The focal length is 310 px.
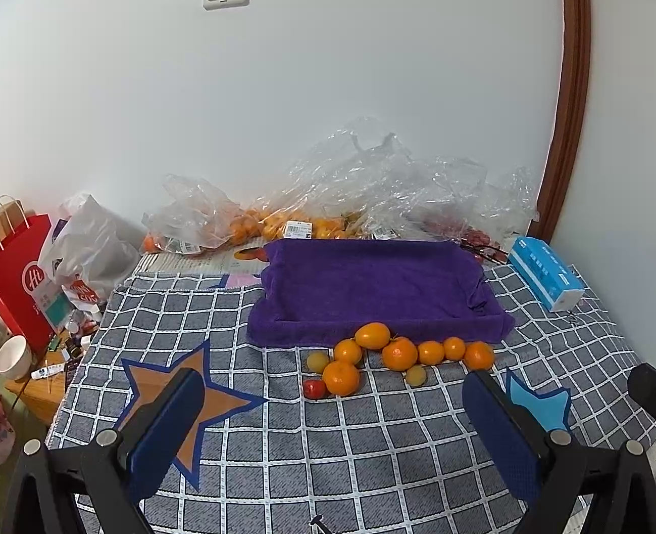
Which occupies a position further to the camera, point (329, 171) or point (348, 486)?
point (329, 171)

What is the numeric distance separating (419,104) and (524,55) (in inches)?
12.52

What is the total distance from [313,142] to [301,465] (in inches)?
21.75

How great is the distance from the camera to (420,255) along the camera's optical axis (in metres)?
0.554

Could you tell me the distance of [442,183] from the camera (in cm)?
46.8

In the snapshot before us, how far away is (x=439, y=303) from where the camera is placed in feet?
1.511

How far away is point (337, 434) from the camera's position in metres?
0.286

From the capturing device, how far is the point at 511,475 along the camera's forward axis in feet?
0.202

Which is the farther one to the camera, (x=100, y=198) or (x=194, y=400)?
(x=100, y=198)

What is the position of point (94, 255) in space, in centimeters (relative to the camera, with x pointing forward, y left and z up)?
(50.2, 47.5, 3.0)

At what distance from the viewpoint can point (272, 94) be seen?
53.0 cm

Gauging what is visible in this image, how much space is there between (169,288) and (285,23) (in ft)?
1.718

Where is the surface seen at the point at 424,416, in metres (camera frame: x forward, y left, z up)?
(0.308, -0.108, -0.167)

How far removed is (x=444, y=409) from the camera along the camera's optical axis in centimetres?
31.4

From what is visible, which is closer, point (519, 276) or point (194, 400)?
point (194, 400)

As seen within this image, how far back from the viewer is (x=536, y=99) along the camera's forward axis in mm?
545

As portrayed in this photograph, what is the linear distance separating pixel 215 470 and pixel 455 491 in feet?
0.777

